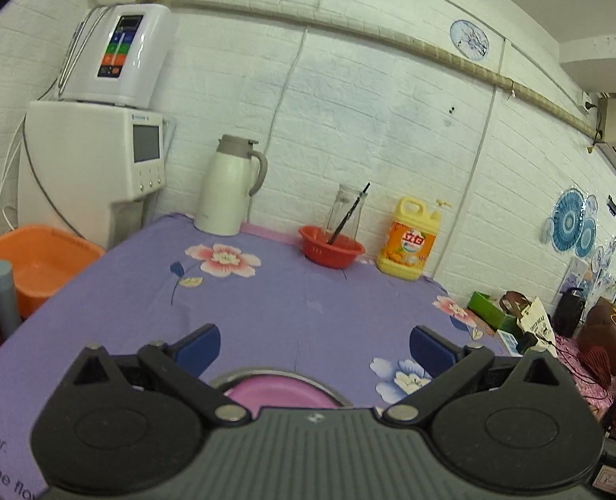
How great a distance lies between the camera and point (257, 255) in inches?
26.29

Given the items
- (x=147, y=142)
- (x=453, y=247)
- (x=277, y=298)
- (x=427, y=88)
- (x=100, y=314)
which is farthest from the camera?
(x=453, y=247)

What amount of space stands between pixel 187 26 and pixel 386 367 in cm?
100.1

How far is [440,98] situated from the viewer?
767mm

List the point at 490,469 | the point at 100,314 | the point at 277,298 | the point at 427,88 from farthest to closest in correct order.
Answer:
the point at 427,88 > the point at 277,298 > the point at 100,314 > the point at 490,469

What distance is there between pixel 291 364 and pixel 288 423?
316 mm

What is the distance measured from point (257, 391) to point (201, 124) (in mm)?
762

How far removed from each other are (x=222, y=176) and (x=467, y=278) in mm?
907

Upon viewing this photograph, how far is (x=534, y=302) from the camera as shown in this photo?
2.801 ft

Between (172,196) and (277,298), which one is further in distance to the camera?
(172,196)

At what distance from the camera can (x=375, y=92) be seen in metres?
0.756

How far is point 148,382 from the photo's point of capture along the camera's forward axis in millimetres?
81

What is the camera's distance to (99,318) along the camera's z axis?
0.296m

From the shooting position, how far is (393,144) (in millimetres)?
811

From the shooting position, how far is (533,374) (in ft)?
0.227

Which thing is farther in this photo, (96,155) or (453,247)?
(453,247)

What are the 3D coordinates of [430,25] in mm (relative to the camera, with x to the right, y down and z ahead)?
(385, -728, 676)

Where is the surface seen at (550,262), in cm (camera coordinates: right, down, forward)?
(110.4, 5.0, 100.0)

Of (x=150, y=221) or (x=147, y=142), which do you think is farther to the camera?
(x=150, y=221)

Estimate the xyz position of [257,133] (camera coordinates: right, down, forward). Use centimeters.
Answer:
(-14.3, -32.7, 77.4)

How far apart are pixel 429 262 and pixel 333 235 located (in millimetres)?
411

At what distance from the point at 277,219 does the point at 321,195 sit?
14.5cm

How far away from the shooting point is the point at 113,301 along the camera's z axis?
336 mm
